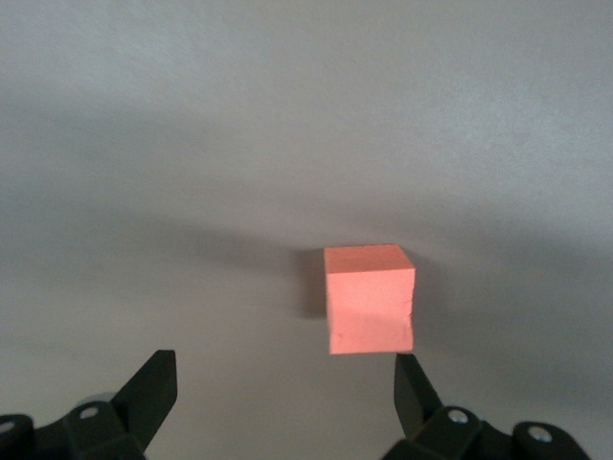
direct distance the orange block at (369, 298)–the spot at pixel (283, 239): 3.6 inches
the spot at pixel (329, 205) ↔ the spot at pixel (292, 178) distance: 1.4 inches
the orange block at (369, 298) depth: 9.5 inches
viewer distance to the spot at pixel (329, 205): 11.4 inches
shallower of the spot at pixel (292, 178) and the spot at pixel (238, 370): The spot at pixel (292, 178)
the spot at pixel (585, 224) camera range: 11.2 inches
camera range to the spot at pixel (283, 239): 11.7 inches
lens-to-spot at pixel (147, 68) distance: 10.5 inches
